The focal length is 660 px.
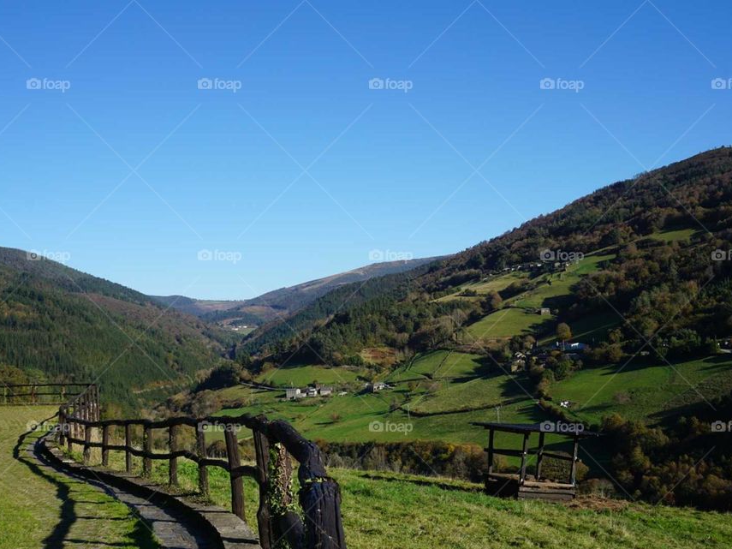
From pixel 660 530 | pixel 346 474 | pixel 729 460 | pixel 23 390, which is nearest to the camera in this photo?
pixel 660 530

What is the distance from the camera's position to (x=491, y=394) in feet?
229

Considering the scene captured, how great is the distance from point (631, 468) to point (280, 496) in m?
44.6

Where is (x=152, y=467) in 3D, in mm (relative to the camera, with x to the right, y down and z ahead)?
(-4510, 4080, 13963)

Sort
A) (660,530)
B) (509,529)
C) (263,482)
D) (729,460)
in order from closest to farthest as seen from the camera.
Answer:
(263,482) → (509,529) → (660,530) → (729,460)

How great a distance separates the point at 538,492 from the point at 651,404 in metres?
44.0

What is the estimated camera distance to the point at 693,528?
39.2ft

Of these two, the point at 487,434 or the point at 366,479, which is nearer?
the point at 366,479

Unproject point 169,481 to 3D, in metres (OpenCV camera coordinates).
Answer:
(-2.92, 3.09, 9.83)

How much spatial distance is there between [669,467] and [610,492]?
22549 millimetres

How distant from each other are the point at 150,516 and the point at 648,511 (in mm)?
10461

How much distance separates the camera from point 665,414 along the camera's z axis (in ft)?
169

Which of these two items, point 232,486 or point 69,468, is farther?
point 69,468

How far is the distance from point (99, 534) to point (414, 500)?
610 cm

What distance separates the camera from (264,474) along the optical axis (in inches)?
229

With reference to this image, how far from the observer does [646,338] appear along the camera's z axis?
71868 millimetres

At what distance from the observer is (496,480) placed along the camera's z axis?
16.4 meters

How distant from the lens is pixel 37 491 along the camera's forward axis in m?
11.0

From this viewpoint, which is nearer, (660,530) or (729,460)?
(660,530)

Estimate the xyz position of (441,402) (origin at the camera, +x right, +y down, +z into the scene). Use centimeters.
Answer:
(813, 1376, 7071)

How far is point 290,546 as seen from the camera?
4456 mm

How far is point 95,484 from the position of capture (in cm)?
1151

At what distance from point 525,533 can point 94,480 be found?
25.5 ft
